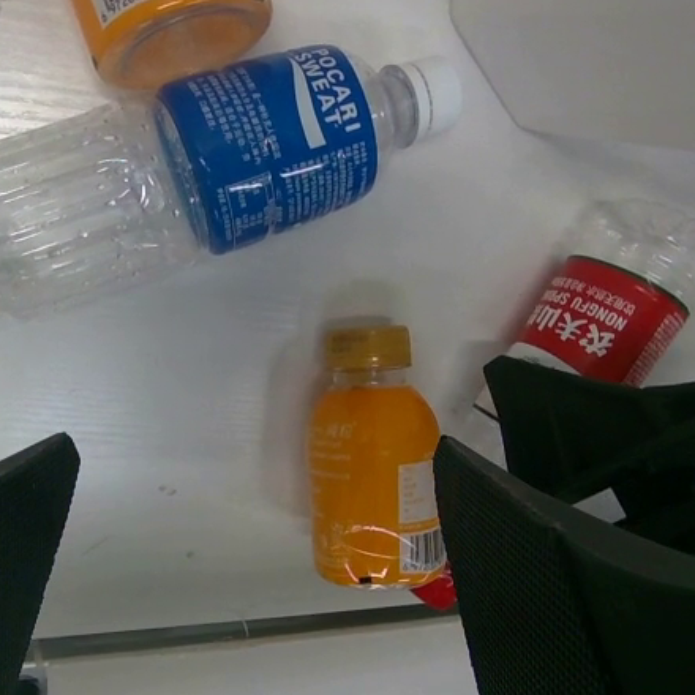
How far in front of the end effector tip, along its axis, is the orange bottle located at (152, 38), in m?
0.119
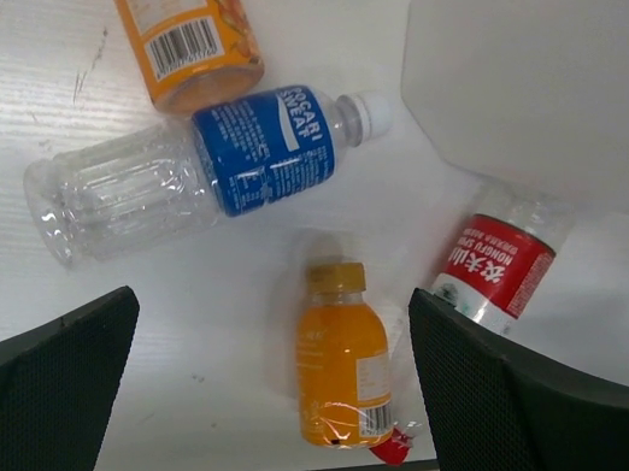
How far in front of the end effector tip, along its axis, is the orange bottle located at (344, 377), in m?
0.040
